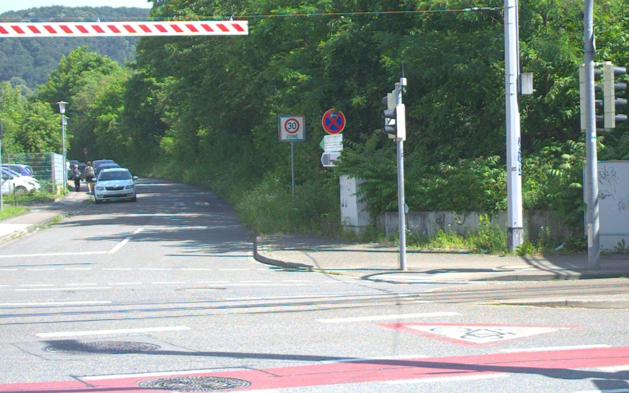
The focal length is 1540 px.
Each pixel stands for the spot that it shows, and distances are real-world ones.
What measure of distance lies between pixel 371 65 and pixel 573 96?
5.84 m

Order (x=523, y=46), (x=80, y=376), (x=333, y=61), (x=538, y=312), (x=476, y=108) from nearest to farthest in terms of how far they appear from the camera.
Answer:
1. (x=80, y=376)
2. (x=538, y=312)
3. (x=523, y=46)
4. (x=476, y=108)
5. (x=333, y=61)

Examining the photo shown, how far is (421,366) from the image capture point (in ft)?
42.8

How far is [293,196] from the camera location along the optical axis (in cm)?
4199

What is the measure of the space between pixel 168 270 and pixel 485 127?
835 centimetres

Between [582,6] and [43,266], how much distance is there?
1147 centimetres

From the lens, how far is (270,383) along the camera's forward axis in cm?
1204

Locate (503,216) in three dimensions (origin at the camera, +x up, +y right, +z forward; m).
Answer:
(-0.40, 3.78, 30.80)

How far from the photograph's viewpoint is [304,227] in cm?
3595

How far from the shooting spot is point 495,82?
106 feet

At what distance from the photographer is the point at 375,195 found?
106 ft

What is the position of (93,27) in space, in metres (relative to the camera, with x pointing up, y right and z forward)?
(3.01, -3.96, 27.76)

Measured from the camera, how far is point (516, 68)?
33173 millimetres

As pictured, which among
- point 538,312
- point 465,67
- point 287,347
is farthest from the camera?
point 465,67

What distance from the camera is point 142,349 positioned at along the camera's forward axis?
46.3 feet

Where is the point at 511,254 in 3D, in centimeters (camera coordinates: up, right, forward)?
(-110, 374, 2911)

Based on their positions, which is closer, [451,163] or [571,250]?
[571,250]

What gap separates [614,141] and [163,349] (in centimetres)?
1744

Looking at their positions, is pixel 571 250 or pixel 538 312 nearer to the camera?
pixel 538 312

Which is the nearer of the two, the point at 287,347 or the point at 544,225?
the point at 287,347

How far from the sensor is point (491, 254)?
1151 inches

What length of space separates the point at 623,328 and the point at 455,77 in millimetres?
16517

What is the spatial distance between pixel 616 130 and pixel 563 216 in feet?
14.3
